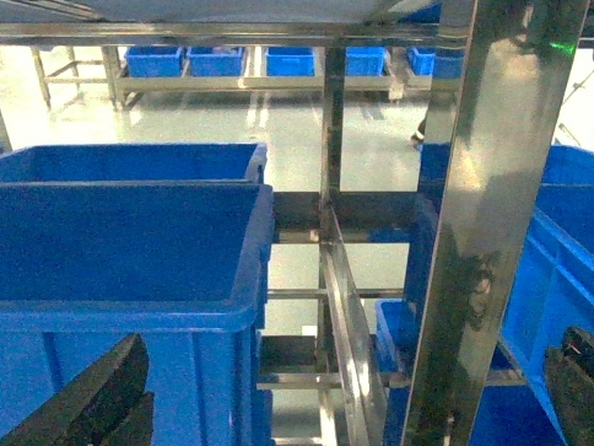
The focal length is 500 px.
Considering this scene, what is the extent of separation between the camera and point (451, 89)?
0.177 metres

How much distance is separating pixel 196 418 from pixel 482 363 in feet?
0.701

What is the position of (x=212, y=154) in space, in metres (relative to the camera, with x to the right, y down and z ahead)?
(-0.159, -0.130, 0.949)

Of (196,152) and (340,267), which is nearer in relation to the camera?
(340,267)

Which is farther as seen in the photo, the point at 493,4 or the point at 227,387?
the point at 227,387

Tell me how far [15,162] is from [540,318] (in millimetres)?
876

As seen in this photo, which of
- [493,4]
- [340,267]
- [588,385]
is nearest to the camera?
[588,385]

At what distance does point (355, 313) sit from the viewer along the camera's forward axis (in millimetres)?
630

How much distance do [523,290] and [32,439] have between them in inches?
20.43

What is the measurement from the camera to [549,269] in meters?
0.455

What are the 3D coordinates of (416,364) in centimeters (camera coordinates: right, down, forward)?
(5.7, 6.8, 23.6)

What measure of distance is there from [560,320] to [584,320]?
4.1cm

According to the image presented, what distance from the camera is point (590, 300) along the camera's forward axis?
385mm

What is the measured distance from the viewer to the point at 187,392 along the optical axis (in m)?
0.353

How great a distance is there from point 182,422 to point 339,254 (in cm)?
48.3

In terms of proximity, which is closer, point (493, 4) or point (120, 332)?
point (493, 4)

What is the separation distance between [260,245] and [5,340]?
198 millimetres

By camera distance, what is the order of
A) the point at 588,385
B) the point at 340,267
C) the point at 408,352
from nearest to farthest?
the point at 588,385 < the point at 408,352 < the point at 340,267

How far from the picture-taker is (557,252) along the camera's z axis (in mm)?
439

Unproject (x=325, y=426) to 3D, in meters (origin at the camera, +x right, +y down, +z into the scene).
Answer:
(0.063, 0.450, 1.090)

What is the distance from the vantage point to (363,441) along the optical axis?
1.608 ft

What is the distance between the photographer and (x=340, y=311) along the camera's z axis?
2.351 feet

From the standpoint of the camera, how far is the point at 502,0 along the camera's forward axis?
15.3 cm
